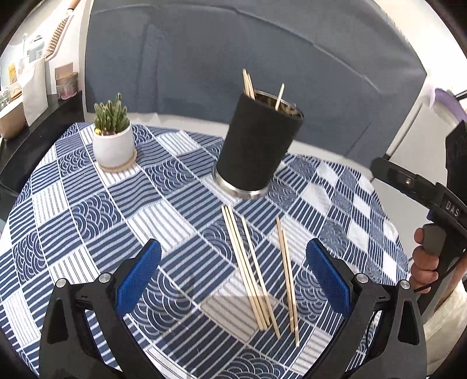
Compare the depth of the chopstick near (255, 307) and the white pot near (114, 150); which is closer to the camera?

the chopstick

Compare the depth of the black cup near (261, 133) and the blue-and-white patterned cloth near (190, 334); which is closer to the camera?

the blue-and-white patterned cloth

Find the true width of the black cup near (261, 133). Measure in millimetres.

about 93 millimetres

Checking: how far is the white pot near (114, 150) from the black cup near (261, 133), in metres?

about 0.227 metres

